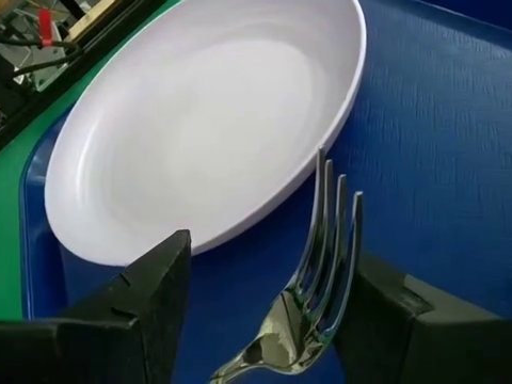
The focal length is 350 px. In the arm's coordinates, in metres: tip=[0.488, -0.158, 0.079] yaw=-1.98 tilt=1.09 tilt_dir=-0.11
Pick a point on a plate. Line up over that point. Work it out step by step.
Plate: pixel (205, 117)
Spot straight below the gripper: (323, 310)
Gap right in the image ≈ -0.060 m
Gap up in the image ≈ 0.147 m
Image right, in the arm's axes = (cos(yaw), sin(yaw)) = (cos(-1.98), sin(-1.98)) = (-0.398, -0.917)
Image up, in the arm's axes = (-sin(yaw), cos(yaw)) = (0.917, -0.398)
Move = gap right × image right + gap up × image up = -0.060 × (-0.398, -0.917) + 0.147 × (0.917, -0.398) = (0.159, -0.003) m
Target = tip + move = (0.488, -0.158) + (0.159, -0.003) = (0.647, -0.161) m
Length of the move = √(0.159² + (-0.003)²) = 0.159 m
Lined up already (within 0.02 m)? 0.159 ≥ 0.02, so no
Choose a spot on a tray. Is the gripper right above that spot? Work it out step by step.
Tray: pixel (463, 160)
Spot straight below the gripper: (323, 310)
Gap right in the image ≈ 0.076 m
Gap up in the image ≈ 0.055 m
Image right, in the arm's axes = (cos(yaw), sin(yaw)) = (cos(-1.98), sin(-1.98)) = (-0.398, -0.917)
Image up, in the arm's axes = (-sin(yaw), cos(yaw)) = (0.917, -0.398)
Move = gap right × image right + gap up × image up = 0.076 × (-0.398, -0.917) + 0.055 × (0.917, -0.398) = (0.020, -0.092) m
Target = tip + move = (0.488, -0.158) + (0.020, -0.092) = (0.508, -0.250) m
Length of the move = √(0.020² + (-0.092)²) = 0.094 m
Lined up (within 0.02 m)? 0.094 ≥ 0.02, so no
